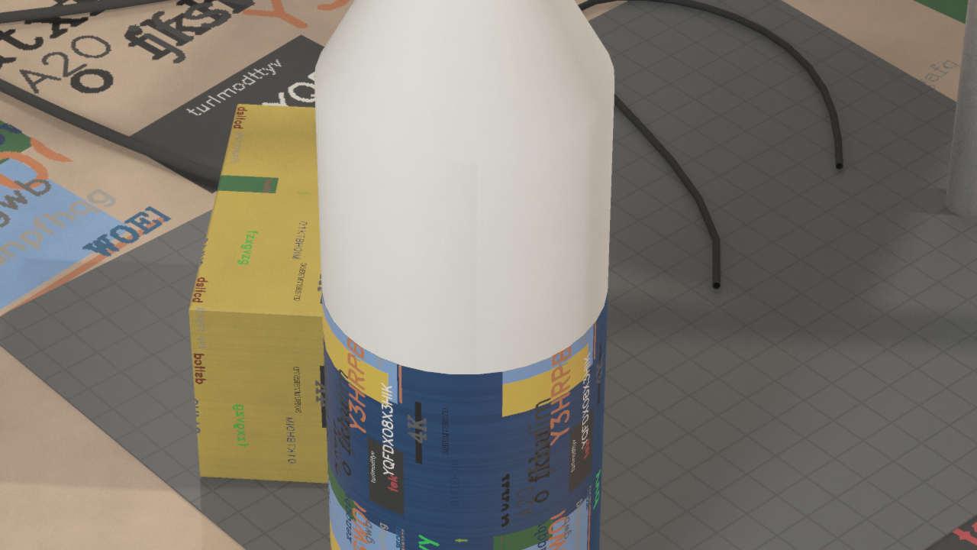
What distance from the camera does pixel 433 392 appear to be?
3.203 ft

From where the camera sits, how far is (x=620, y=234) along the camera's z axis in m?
1.280

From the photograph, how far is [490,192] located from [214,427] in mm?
253

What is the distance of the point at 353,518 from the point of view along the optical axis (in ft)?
3.380

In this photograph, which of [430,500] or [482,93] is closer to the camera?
[482,93]

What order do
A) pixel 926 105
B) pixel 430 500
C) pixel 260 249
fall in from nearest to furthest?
pixel 430 500
pixel 260 249
pixel 926 105

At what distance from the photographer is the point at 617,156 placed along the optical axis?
132.0cm

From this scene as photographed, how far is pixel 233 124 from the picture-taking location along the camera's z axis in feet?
3.950

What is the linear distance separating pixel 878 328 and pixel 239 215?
25.1cm

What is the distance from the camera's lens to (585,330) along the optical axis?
0.986 meters

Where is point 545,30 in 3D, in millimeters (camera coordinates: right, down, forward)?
(16, -69, 926)

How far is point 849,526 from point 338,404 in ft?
0.745

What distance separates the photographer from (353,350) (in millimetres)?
985

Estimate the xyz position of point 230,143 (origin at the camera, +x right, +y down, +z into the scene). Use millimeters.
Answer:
(-94, -48, 1194)

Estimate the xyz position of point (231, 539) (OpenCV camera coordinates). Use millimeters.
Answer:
(-90, 92, 1143)

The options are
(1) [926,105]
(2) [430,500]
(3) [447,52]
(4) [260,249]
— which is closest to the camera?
(3) [447,52]

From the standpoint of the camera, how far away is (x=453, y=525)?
1.008 metres

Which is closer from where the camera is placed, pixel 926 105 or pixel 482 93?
pixel 482 93

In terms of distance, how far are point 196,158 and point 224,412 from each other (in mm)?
199

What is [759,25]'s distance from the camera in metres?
1.390

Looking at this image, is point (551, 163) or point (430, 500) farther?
point (430, 500)

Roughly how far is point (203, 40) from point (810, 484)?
1.204ft

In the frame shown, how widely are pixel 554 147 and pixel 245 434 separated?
0.262 meters
